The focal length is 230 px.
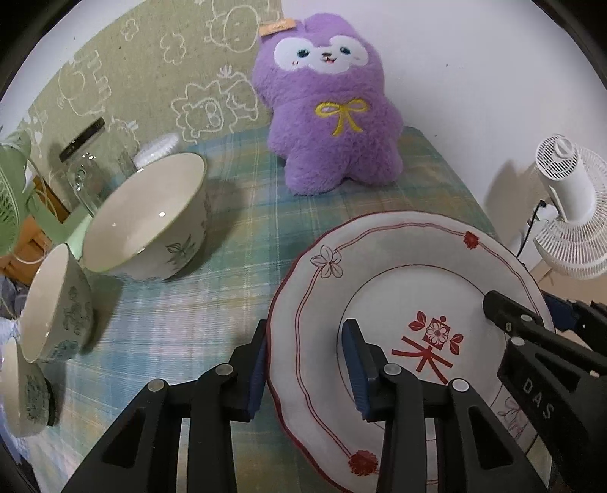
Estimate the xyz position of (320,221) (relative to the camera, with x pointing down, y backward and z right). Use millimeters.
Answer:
(-37, -193, 12)

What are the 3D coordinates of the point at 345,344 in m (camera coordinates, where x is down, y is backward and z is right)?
(0.038, -0.106, 0.019)

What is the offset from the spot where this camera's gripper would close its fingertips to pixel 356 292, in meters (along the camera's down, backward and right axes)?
(-0.018, -0.008, 0.031)

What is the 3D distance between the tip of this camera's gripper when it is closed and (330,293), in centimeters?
2.3

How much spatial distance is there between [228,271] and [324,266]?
0.084 m

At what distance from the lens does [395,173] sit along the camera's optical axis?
0.660ft

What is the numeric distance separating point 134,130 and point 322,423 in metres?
0.421

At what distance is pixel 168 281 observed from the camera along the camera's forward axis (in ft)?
0.588

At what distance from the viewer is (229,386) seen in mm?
71

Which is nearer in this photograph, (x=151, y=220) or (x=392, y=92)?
(x=151, y=220)

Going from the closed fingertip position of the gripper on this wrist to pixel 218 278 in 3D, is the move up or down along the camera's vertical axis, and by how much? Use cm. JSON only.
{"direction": "up", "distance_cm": 2.4}

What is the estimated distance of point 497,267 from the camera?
12.1cm

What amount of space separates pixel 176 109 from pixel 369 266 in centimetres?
33.0

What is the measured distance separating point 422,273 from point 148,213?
0.235 metres

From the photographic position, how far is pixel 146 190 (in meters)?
0.171

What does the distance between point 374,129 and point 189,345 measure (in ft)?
0.743

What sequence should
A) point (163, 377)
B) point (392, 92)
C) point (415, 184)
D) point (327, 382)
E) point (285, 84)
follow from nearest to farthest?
point (327, 382)
point (163, 377)
point (285, 84)
point (415, 184)
point (392, 92)

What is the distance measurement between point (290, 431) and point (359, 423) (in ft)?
0.139

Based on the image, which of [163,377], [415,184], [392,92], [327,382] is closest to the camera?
[327,382]

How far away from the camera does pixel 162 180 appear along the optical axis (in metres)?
0.171

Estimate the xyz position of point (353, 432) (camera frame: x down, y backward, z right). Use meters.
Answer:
(0.077, -0.085, 0.021)

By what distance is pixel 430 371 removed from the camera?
4.37 inches

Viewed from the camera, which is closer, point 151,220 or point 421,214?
point 421,214

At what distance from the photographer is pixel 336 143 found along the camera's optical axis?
17.2 cm

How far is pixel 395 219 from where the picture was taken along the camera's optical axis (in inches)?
5.68

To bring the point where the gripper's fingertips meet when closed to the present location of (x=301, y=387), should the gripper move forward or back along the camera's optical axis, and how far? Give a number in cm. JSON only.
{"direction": "back", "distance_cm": 4.1}

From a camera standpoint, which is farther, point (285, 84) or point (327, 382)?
point (285, 84)
